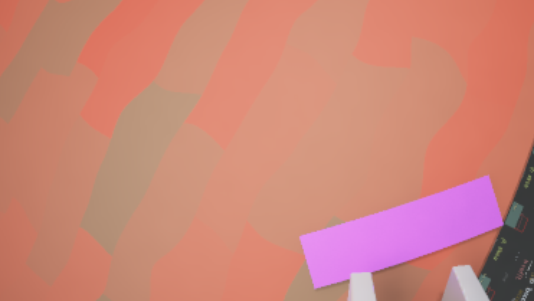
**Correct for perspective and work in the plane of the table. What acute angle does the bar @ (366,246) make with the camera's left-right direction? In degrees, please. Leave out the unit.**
15

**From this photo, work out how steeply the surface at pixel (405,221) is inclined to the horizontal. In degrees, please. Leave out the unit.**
0

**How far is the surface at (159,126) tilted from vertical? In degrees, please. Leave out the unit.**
90

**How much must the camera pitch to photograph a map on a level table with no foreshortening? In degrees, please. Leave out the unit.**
15

